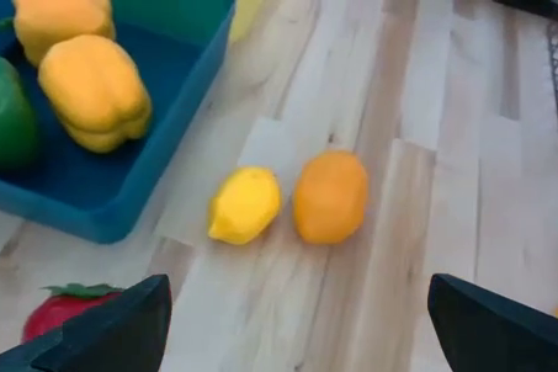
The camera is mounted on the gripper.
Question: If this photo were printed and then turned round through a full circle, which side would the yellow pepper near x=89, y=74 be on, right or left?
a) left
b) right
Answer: a) left

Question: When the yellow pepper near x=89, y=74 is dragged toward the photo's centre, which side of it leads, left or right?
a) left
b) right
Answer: b) right

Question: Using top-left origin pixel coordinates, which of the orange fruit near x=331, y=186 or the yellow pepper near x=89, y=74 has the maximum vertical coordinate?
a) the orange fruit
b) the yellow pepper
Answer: a) the orange fruit

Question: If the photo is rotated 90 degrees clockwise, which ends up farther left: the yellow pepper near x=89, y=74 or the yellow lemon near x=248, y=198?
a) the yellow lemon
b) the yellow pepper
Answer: a) the yellow lemon

